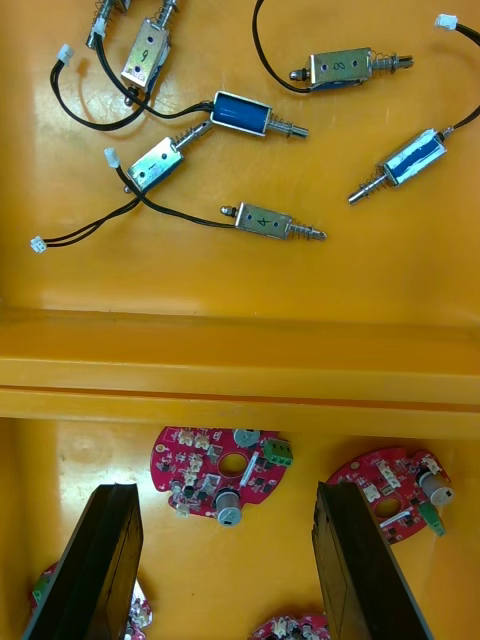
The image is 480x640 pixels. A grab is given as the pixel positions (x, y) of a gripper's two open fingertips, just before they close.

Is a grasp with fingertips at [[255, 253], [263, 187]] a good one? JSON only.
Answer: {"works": true}

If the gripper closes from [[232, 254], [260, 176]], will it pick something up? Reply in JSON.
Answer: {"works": true}

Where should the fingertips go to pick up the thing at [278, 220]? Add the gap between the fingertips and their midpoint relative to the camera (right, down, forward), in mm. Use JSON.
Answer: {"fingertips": [[272, 256], [289, 194]], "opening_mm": 36, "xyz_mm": [29, -48, 225]}

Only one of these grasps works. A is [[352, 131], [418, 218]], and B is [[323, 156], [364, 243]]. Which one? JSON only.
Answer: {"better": "A", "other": "slips"}

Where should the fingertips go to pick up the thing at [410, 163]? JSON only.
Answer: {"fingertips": [[372, 142], [407, 199]]}

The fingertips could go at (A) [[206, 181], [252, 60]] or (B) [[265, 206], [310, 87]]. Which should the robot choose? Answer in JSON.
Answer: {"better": "A", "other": "off_balance"}

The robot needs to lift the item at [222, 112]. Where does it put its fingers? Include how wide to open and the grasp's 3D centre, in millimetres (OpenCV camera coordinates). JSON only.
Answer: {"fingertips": [[162, 106], [196, 176]], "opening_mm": 40, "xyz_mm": [-28, -92, 214]}

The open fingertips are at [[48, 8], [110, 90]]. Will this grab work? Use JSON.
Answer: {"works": false, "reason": "blocked"}

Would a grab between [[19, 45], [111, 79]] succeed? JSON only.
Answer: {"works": false, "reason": "blocked"}

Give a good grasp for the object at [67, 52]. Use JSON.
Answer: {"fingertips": [[33, 25], [99, 102]]}

